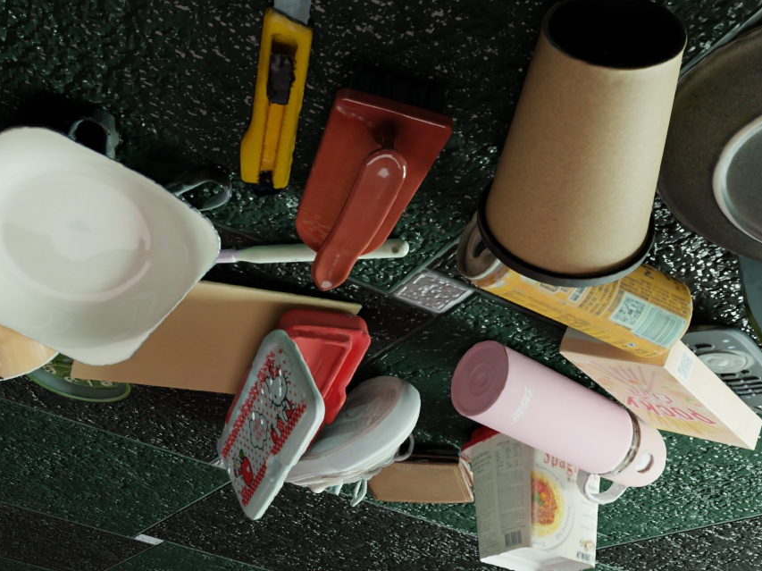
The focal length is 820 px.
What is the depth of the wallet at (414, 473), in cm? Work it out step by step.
Opposite edges: (368, 482), (472, 483)
Real span across the view ≈ 11.4 cm
Span in pixels = √((472 − 368)² + (483 − 482)²) = 104 px
Distance = focal length × real span ÷ span in pixels = 820 × 11.4 ÷ 104 = 89.9 cm
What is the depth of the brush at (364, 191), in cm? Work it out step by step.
Opposite edges: (436, 83), (314, 284)
Real span across the view ≈ 13.7 cm
Span in pixels = √((436 − 314)² + (284 − 83)²) = 235 px
Distance = focal length × real span ÷ span in pixels = 820 × 13.7 ÷ 235 = 47.8 cm
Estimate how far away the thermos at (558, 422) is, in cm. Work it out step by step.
Opposite edges: (460, 358), (651, 482)
Real span across the view ≈ 19.1 cm
Span in pixels = √((651 − 460)² + (482 − 358)²) = 228 px
Distance = focal length × real span ÷ span in pixels = 820 × 19.1 ÷ 228 = 68.7 cm
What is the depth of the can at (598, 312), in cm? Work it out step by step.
Opposite edges: (459, 236), (686, 330)
Real span across the view ≈ 15.6 cm
Span in pixels = √((686 − 459)² + (330 − 236)²) = 246 px
Distance = focal length × real span ÷ span in pixels = 820 × 15.6 ÷ 246 = 52.0 cm
